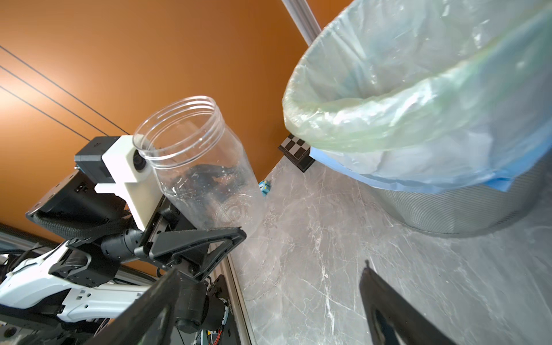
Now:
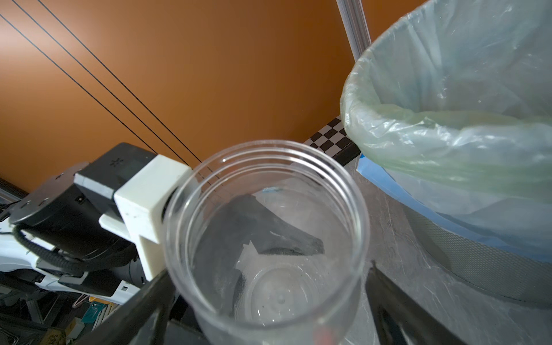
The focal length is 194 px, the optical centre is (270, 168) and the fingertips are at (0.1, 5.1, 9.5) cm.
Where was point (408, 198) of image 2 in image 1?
[343, 168]
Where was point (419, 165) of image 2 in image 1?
[328, 141]
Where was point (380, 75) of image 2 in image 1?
[316, 75]
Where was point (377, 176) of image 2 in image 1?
[322, 157]
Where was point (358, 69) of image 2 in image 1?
[295, 75]
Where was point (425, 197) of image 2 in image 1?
[350, 164]
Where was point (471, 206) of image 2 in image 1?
[374, 163]
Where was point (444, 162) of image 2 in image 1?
[340, 136]
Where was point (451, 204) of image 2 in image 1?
[365, 166]
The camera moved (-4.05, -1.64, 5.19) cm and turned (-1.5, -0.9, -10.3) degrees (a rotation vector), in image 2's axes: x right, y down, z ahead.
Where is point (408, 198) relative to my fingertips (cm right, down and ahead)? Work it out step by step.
Match in image 1: (343, 168)
Lens distortion: small
With the camera's turn undone = (343, 168) rotated by (1.5, 0.9, 10.3) degrees = (346, 176)
Shift in x = 346 − 408 = -62 px
Pixels from centre = 346 − 270 = 76 px
Depth = (focal length × move right − pixels from centre × move ahead) ÷ shift = (194 × (-4.05) − 76 × 5.19) ÷ (-62) = (-785.7 − 394.44) ÷ (-62) = -1180.14 ÷ (-62) = 19.0 cm
Right of the camera ≈ 13.7 cm
Down from the camera ≈ 2.7 cm
From the fingertips = (right, down, depth) − fingertips = (13.7, 2.7, 19.0) − (0.1, 5.1, 9.5) = (13.6, -2.4, 9.5) cm
Is that point where the fingertips would close? no
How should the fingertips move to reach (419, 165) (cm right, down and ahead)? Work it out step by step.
Match in image 1: (328, 141)
Lens distortion: small
With the camera's turn undone = (328, 141) rotated by (1.5, 0.9, 10.3) degrees = (336, 147)
Shift in x = 336 − 419 = -83 px
Pixels from centre = 336 − 270 = 66 px
Depth = (focal length × move right − pixels from centre × move ahead) ÷ shift = (194 × (-4.05) − 66 × 5.19) ÷ (-83) = (-785.7 − 342.54) ÷ (-83) = -1128.24 ÷ (-83) = 13.6 cm
Right of the camera ≈ 10.6 cm
Down from the camera ≈ -0.2 cm
From the fingertips = (right, down, depth) − fingertips = (10.6, -0.2, 13.6) − (0.1, 5.1, 9.5) = (10.5, -5.3, 4.1) cm
Is that point where the fingertips would close? no
